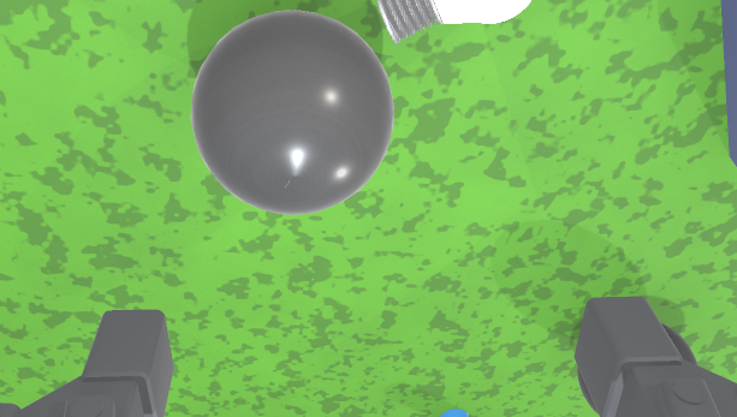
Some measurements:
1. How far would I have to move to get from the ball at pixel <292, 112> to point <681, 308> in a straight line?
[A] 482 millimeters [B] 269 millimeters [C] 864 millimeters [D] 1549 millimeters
[B]
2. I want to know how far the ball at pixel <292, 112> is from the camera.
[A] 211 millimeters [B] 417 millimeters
[A]
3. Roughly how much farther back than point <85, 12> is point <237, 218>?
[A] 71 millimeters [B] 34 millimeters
[A]
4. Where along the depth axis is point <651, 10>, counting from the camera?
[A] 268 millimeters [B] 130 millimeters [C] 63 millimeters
[A]
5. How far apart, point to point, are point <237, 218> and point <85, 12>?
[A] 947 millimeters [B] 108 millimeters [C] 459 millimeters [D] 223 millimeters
[B]
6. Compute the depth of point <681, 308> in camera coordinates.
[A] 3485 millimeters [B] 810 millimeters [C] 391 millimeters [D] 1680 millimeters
[C]
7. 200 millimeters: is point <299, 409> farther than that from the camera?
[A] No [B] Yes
[B]
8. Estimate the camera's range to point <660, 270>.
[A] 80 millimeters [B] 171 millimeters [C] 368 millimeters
[C]
